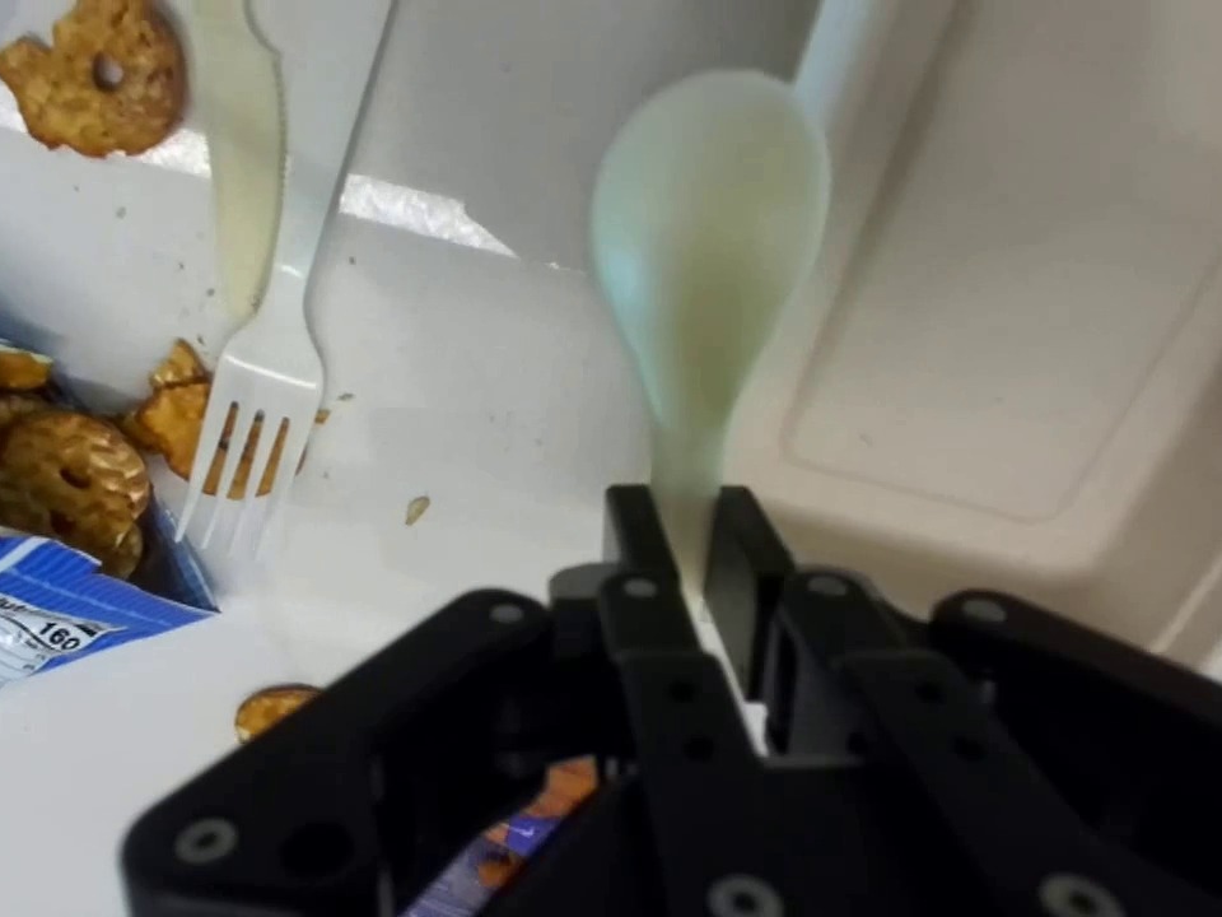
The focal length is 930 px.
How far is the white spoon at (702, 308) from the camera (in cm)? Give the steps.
Real size ≈ 3.4 cm
Edge pixels: (591, 262), (772, 337)
Apparent size = √((772 − 591)² + (337 − 262)²) = 196 px
Depth = focal length × real size ÷ apparent size = 930 × 3.4 ÷ 196 = 16.1 cm
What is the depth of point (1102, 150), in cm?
19.9
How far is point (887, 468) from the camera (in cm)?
23.9
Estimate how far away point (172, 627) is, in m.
0.271
